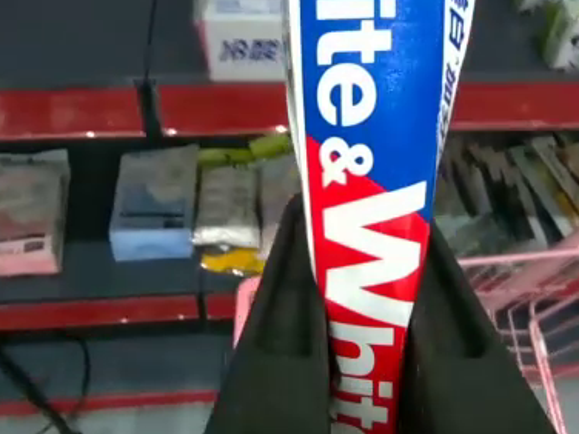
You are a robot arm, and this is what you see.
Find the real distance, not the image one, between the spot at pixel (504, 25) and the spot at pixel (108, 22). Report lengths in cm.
Around 33.8 centimetres
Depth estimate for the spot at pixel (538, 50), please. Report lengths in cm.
Around 41.8 centimetres
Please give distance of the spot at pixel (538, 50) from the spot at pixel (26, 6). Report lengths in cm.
Around 42.9 centimetres
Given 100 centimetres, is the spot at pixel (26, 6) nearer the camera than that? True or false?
True
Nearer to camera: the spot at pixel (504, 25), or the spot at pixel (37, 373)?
The spot at pixel (504, 25)
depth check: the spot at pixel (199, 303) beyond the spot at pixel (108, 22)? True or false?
True
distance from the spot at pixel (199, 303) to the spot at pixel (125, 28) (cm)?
Around 42.2 centimetres
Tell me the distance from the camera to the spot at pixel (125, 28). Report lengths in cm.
Around 41.7 centimetres
